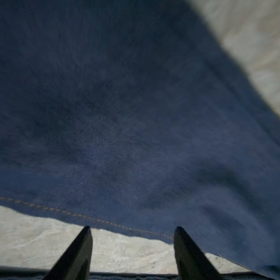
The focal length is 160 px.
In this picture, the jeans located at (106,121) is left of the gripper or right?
Going by the photo, left.
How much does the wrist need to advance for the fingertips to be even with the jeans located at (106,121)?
3.1 centimeters or so.
